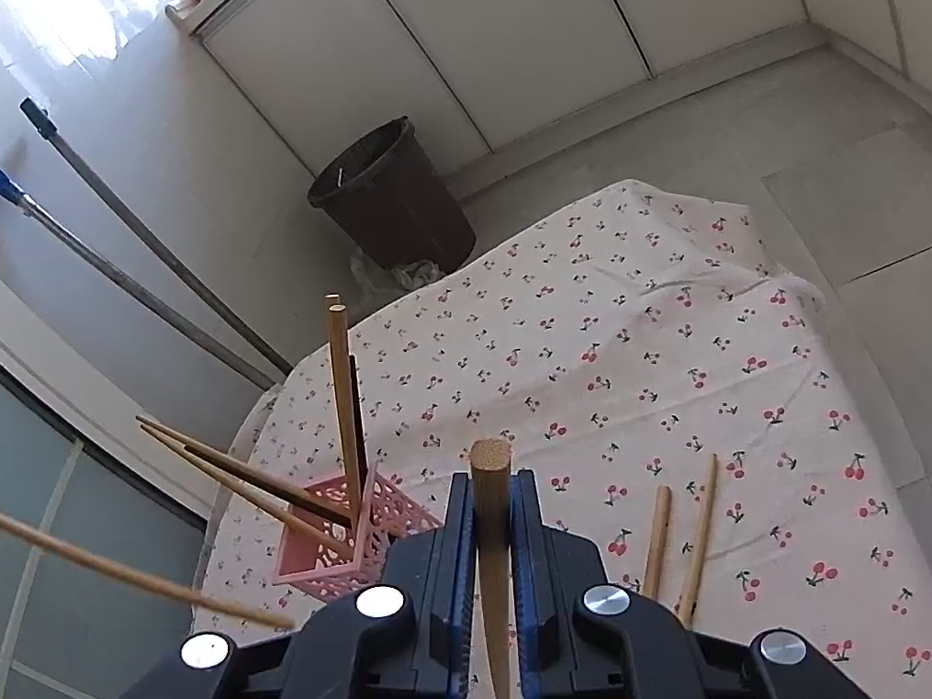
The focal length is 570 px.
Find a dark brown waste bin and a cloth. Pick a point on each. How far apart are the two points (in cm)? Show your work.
Dark brown waste bin: pixel (383, 192), depth ~ 100.8 cm
Cloth: pixel (633, 337), depth ~ 42.2 cm
Gap in the image plane ~ 42.2 cm
Depth gap = 100.8 - 42.2 = 58.6 cm
Total distance = sqrt(gap in the image plane**2 + depth gap**2) = sqrt(42.2**2 + 58.6**2) = 72.2 cm
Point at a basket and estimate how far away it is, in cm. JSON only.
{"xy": [388, 515], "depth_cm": 34.0}
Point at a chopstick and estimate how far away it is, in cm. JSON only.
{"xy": [275, 486], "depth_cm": 35.3}
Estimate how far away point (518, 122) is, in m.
1.19
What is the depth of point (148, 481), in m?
0.54
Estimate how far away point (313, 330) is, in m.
1.09
